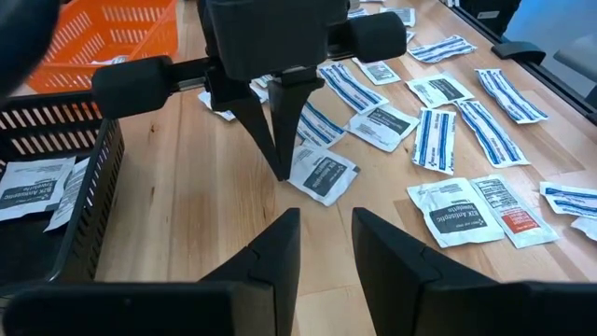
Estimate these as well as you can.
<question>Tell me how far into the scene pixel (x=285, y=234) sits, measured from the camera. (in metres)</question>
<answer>Roughly 0.082 m from the viewpoint.</answer>
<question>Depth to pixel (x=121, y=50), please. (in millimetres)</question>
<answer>376 mm or so.</answer>
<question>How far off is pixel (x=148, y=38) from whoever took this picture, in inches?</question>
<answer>Somewhere near 11.5 in.</answer>
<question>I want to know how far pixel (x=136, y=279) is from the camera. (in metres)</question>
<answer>That's 0.191 m.</answer>
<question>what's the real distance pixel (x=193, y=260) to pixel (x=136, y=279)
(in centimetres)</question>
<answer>About 3.6 cm.</answer>
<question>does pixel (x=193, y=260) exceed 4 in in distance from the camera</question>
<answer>yes</answer>
